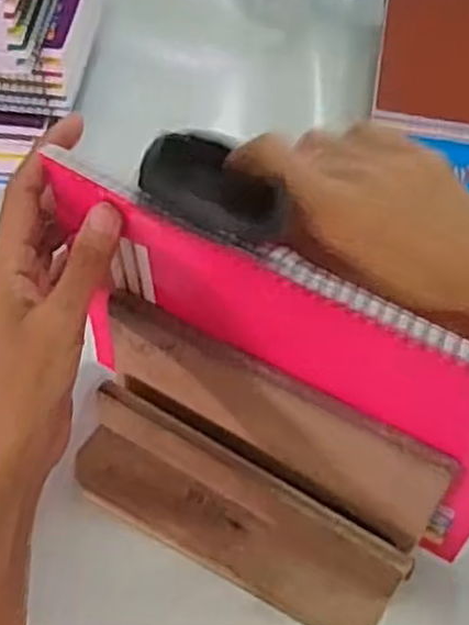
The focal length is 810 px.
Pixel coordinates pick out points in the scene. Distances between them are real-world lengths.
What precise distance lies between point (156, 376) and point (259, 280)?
0.348 ft

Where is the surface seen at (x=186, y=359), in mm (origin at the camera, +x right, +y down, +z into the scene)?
(-26, 25, 444)

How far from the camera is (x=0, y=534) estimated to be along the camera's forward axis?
0.354 meters

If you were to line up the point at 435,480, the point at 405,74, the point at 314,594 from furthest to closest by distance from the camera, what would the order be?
1. the point at 405,74
2. the point at 314,594
3. the point at 435,480

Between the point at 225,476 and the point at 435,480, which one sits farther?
the point at 225,476

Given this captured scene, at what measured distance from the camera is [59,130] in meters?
0.379

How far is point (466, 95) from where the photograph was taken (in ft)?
1.998

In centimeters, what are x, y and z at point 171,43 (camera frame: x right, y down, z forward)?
(-5.7, -24.8, 72.8)

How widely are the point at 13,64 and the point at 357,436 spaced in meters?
0.337

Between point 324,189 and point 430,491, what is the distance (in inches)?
6.60

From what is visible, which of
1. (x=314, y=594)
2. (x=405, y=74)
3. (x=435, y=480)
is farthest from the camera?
(x=405, y=74)

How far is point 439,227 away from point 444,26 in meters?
0.363

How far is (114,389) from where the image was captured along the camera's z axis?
1.572ft

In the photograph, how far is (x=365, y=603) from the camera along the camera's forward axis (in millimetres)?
450

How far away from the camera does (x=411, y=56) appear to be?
61.9 centimetres

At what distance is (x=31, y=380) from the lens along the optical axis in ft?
1.166

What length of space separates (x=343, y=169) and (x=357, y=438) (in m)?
0.140

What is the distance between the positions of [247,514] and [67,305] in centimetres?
18.7

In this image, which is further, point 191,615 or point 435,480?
point 191,615

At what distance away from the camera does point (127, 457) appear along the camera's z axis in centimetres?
49.6

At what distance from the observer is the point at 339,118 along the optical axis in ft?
2.304

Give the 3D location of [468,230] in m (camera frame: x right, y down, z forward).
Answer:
(0.100, -0.035, 0.341)
